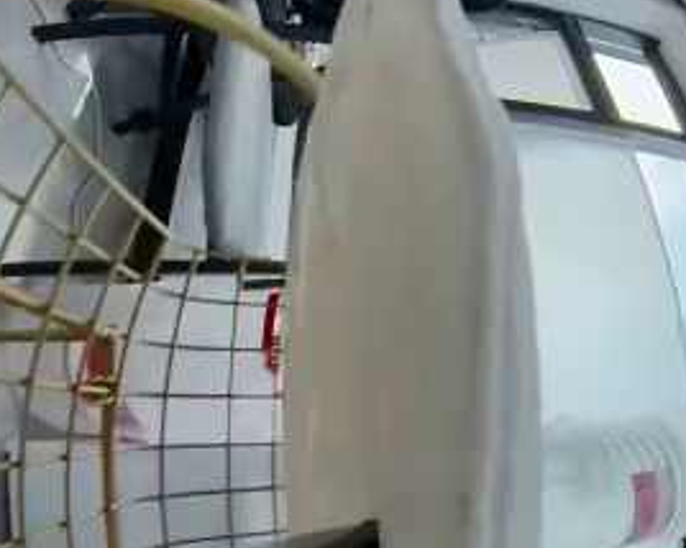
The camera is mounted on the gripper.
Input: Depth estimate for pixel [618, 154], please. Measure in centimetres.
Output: Estimated at 155.3 cm.
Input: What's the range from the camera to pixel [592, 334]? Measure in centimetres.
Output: I'd say 123.0 cm.
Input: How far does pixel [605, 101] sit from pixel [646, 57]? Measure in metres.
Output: It's about 0.838 m.
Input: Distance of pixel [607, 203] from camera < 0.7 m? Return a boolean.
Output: False
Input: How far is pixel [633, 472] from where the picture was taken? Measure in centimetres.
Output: Approximately 47.9 cm.
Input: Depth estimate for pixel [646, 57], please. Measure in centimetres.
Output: Approximately 189.9 cm.
